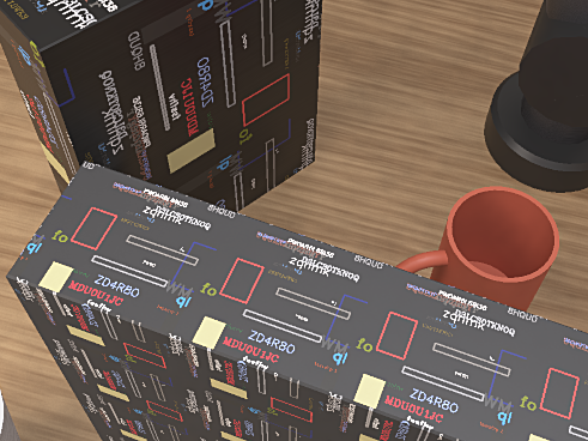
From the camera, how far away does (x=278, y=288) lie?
27.2cm

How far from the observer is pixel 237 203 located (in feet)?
1.971

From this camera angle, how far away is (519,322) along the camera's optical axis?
0.266 m

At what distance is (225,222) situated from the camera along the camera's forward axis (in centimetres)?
28.6

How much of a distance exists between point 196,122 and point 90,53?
10.5 cm

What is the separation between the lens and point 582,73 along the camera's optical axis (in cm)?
52.8

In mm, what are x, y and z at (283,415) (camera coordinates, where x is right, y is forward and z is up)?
(-4, 283, -67)

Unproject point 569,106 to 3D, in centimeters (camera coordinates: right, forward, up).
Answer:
(18.7, 55.4, 7.8)

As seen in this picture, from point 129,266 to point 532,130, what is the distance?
1.363 feet

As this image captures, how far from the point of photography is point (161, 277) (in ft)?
0.900

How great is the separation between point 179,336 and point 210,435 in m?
0.089

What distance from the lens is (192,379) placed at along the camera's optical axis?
288 millimetres

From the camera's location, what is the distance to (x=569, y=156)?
598 millimetres

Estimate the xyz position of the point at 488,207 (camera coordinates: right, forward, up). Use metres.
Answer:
(0.125, 0.527, 0.008)

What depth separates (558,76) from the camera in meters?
0.538
